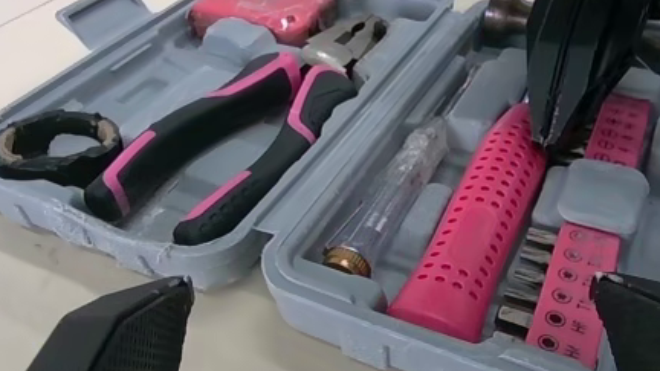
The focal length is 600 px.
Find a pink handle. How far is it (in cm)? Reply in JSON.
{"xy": [446, 293], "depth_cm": 14.8}
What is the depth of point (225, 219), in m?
0.18
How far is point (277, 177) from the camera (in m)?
0.20
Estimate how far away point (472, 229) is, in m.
0.16
